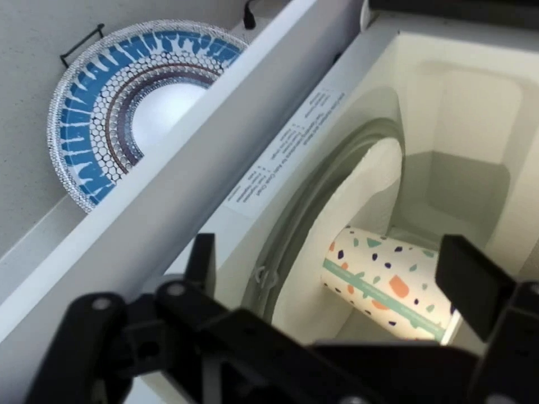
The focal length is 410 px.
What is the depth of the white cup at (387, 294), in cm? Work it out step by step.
Real size ≈ 7.1 cm
Opposite edges: (379, 324), (404, 242)
Apparent size = √((404 - 379)² + (324 - 242)²) = 86 px
Distance from the camera = focal length × real size / apparent size = 410 × 7.1 / 86 = 33.8 cm
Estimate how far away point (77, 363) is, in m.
0.087
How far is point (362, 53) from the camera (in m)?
0.329
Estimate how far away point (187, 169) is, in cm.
26.4
